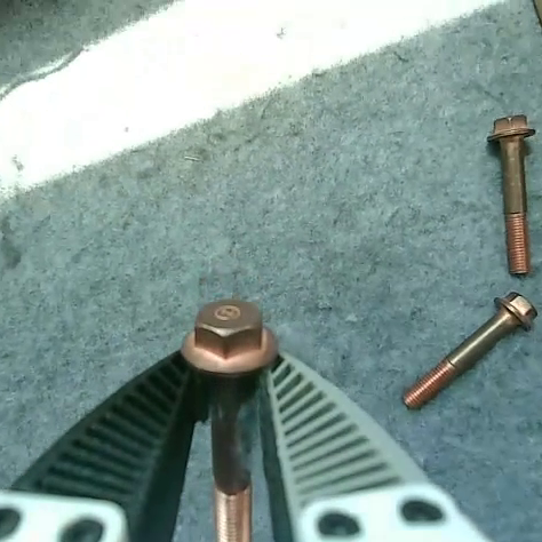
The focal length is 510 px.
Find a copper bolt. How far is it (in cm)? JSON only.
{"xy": [516, 311], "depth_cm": 24.7}
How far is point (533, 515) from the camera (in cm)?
25.0
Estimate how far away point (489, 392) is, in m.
0.255
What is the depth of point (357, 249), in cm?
26.5
